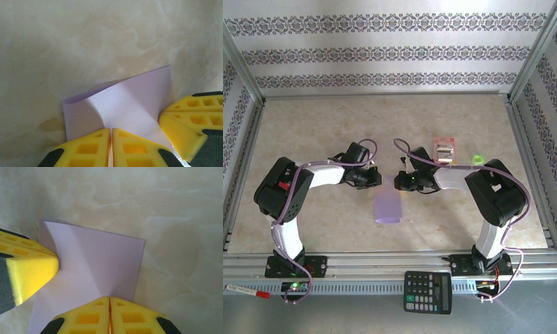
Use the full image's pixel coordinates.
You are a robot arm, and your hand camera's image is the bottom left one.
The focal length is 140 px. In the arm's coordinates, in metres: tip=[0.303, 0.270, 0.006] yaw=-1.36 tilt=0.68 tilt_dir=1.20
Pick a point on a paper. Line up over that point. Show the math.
Paper: at (101, 261)
Spot straight below the gripper: (112, 303)
Gap right in the picture ≈ -0.008 m
Gap up in the picture ≈ 0.028 m
Picture right, in the arm's axes = (cos(yaw), sin(yaw)) = (cos(-1.36), sin(-1.36)) = (0.209, -0.978)
Picture up, in the arm's axes = (-sin(yaw), cos(yaw)) = (0.978, 0.209)
Move = gap right × picture right + gap up × picture up = -0.008 × (0.209, -0.978) + 0.028 × (0.978, 0.209) = (0.026, 0.014) m
Goal = tip + move = (0.303, 0.270) + (0.026, 0.014) = (0.329, 0.284) m
Length of the move = √(0.026² + 0.014²) = 0.030 m
Lined up before the move (within 0.02 m)? 0.030 ≥ 0.02, so no
